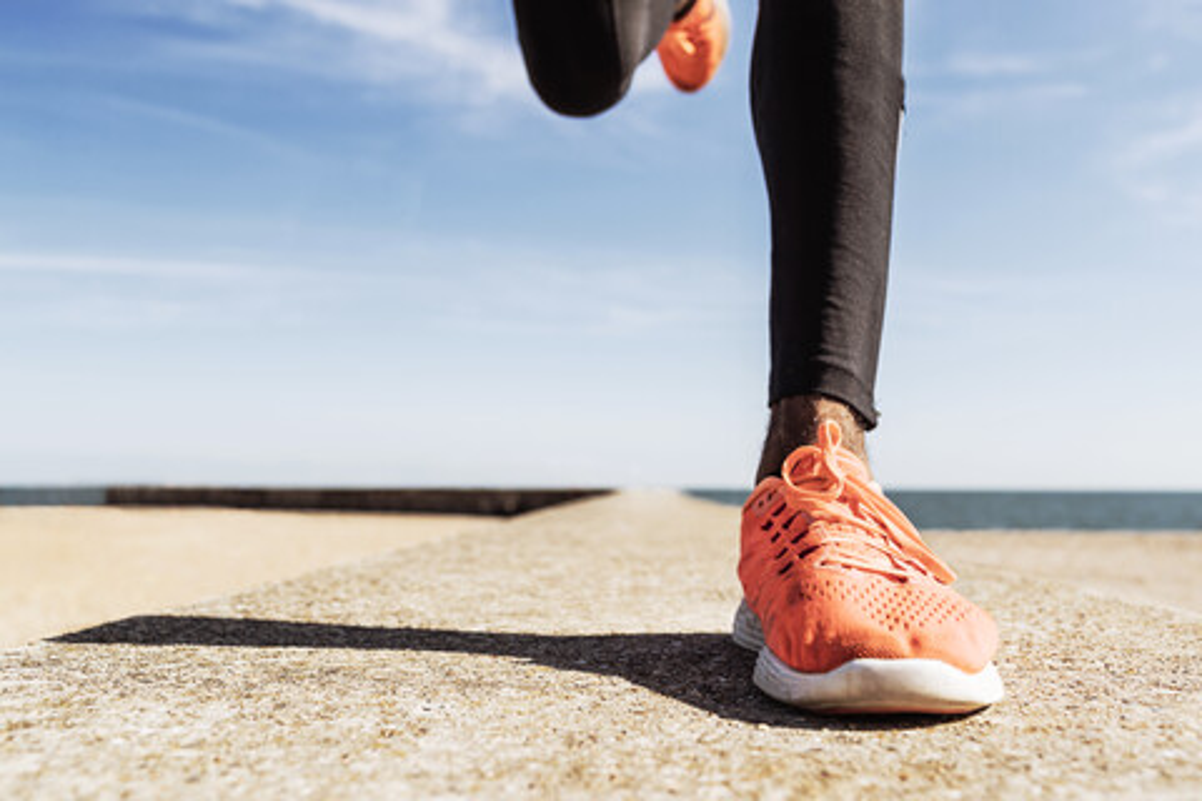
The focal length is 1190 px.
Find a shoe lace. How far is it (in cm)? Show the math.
Position in the image: (857, 511)
Opposite edges: (795, 451), (942, 581)
Span in the image = sqrt((942 - 795)**2 + (581 - 451)**2) = 196 px
Physical span ~ 9.8 cm
Distance = focal length * physical span / span in the image = 1190 * 9.8 / 196 = 59.5 cm
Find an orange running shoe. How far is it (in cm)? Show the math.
Position in the image: (855, 596)
Opposite edges: (762, 481), (947, 712)
Span in the image = sqrt((947 - 762)**2 + (712 - 481)**2) = 296 px
Physical span ~ 13.6 cm
Distance = focal length * physical span / span in the image = 1190 * 13.6 / 296 = 54.7 cm
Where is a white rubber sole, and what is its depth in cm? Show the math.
Position in the image: (867, 682)
Opposite edges: (734, 642), (1000, 699)
Span in the image = sqrt((1000 - 734)**2 + (699 - 642)**2) = 272 px
Physical span ~ 11.8 cm
Distance = focal length * physical span / span in the image = 1190 * 11.8 / 272 = 51.6 cm
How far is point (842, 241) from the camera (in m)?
0.605
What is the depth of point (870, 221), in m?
0.614
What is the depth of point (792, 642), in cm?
53.8
